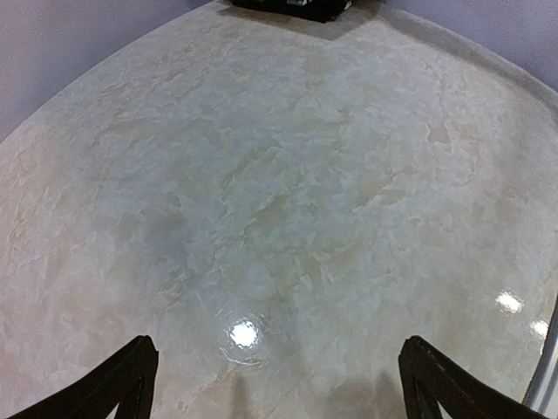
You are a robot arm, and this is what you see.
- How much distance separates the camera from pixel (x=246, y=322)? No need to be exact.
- roughly 200 mm
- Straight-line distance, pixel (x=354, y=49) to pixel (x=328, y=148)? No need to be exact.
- roughly 209 mm
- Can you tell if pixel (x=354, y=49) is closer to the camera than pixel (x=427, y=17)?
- yes
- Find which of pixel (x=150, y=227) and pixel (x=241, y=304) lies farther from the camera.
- pixel (x=150, y=227)
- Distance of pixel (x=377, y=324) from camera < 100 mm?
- no
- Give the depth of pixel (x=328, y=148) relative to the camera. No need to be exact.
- roughly 280 mm
